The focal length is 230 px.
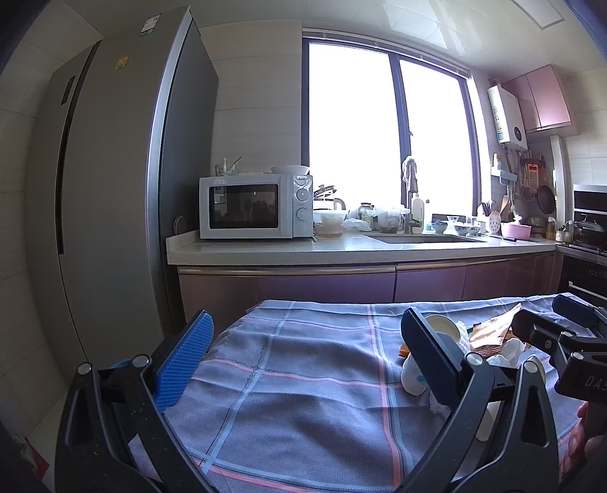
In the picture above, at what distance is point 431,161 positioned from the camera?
143.3 cm

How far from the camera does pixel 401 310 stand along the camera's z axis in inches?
17.79

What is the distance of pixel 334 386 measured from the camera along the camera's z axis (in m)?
0.249

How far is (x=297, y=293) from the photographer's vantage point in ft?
2.357

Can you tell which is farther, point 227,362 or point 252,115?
point 252,115

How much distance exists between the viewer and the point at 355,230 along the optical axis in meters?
1.248

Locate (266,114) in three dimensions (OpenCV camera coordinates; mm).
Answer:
(-229, -742, 1166)

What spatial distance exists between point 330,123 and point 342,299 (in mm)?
1098

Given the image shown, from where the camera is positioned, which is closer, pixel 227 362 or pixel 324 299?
pixel 227 362

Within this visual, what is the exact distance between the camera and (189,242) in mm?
819

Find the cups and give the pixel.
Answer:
(444, 328)

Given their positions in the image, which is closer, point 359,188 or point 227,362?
point 227,362

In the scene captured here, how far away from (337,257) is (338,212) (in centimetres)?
35.5

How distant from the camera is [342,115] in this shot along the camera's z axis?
1315 mm

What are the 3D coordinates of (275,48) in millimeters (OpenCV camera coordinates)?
(-195, -1251, 1089)

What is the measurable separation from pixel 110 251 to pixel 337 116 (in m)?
1.399

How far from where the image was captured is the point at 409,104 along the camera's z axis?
1.353 meters

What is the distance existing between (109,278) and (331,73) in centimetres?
167.0
